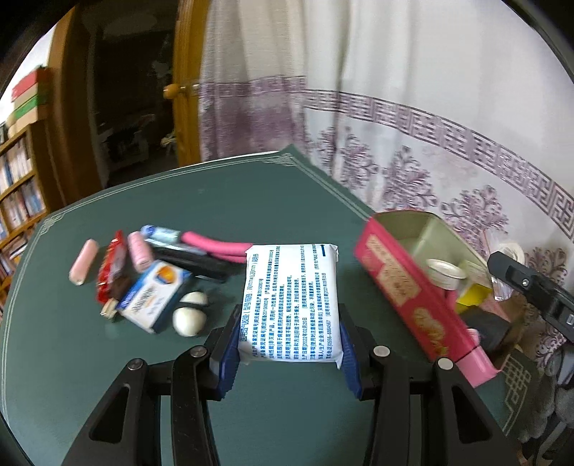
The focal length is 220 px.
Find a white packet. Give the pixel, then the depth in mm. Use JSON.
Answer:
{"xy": [291, 301], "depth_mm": 107}

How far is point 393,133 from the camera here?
32.1 cm

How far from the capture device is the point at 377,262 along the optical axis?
25.3 centimetres

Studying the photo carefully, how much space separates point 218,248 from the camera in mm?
257

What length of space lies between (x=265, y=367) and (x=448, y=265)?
28.1cm

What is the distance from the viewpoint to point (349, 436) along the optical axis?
0.134m

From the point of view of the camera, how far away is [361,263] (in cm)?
29.5

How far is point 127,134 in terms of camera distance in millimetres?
2015

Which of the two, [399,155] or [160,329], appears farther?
[399,155]

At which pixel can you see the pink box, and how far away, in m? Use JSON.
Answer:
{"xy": [413, 298], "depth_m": 0.205}

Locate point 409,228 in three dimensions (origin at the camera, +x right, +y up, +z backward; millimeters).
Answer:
(201, 40, -330)

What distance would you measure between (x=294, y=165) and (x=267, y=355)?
1.703 ft

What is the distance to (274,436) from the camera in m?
0.134

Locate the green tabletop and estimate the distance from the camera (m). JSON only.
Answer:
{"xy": [222, 201], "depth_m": 0.383}

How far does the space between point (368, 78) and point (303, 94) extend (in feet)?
0.646

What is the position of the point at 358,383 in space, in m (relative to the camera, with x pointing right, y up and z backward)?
(0.024, -0.047, -0.066)

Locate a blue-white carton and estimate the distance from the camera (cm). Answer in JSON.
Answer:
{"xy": [154, 294], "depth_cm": 20.7}

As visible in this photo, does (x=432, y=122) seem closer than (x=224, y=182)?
Yes

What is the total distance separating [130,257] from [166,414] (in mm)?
227

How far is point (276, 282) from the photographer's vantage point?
0.114 metres

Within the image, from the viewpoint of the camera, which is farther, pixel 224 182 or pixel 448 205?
pixel 224 182
